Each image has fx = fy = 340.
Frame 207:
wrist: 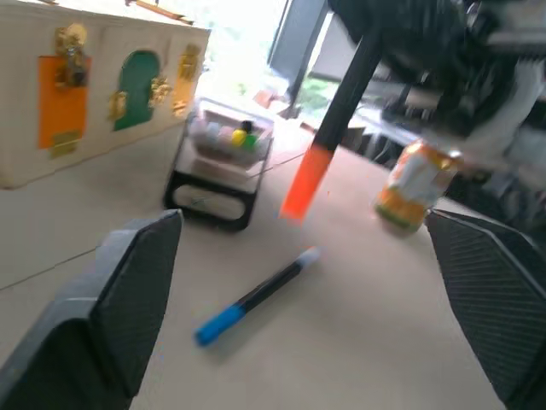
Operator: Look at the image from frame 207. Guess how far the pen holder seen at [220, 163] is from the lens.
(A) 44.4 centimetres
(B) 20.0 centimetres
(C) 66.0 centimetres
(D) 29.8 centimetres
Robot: (D)
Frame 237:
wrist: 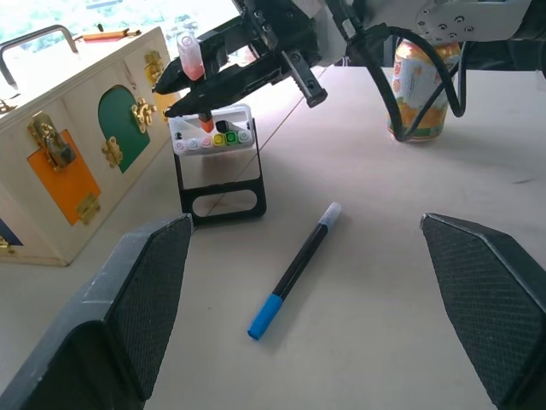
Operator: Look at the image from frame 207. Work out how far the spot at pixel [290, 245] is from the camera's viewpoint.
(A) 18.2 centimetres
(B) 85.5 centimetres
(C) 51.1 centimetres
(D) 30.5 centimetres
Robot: (D)
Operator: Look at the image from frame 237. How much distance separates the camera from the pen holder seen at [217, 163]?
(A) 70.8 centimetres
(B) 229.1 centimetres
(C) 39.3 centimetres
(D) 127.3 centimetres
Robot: (C)
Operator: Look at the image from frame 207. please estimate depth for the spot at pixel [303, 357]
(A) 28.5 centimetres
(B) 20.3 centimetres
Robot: (B)
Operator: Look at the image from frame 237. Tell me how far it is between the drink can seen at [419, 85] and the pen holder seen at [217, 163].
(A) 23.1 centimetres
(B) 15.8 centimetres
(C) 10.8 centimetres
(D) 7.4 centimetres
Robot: (A)
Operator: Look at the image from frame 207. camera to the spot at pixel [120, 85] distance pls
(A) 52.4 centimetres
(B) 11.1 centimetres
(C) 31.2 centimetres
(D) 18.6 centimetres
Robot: (C)
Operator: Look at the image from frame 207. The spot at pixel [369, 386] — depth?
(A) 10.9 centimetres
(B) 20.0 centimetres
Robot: (B)
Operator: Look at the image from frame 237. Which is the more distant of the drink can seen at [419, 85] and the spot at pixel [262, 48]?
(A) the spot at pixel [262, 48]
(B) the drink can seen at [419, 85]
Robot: (B)
